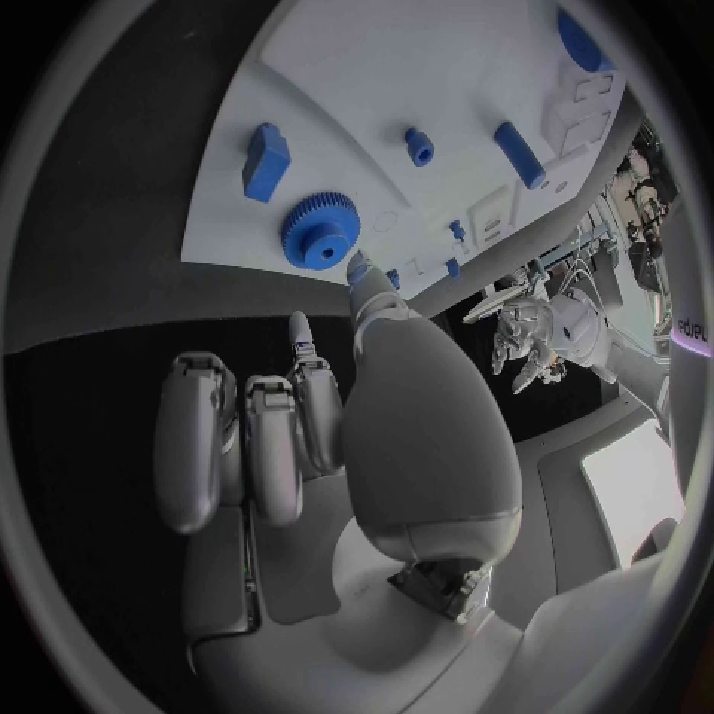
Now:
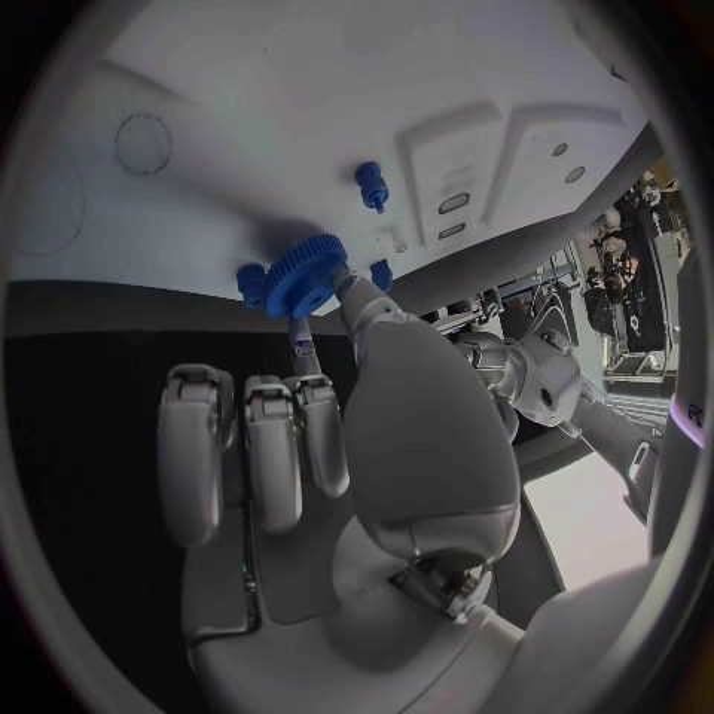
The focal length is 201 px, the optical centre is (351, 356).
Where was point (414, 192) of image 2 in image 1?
[473, 226]
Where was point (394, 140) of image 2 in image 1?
[466, 210]
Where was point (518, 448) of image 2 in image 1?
[576, 422]
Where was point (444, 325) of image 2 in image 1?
[493, 301]
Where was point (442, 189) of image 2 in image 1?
[486, 222]
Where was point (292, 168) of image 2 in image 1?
[428, 227]
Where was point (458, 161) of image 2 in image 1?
[493, 210]
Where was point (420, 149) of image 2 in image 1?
[477, 213]
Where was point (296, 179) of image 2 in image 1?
[428, 231]
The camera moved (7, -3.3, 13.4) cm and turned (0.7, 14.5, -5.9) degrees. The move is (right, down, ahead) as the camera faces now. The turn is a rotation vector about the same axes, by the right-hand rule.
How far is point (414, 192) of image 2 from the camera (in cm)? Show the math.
In image 1: (473, 226)
Lens distortion: too large to triangulate
Estimated depth ≈ 10.4 cm
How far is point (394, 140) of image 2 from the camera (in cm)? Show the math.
In image 1: (466, 210)
Lens distortion: too large to triangulate
Estimated depth ≈ 7.2 cm
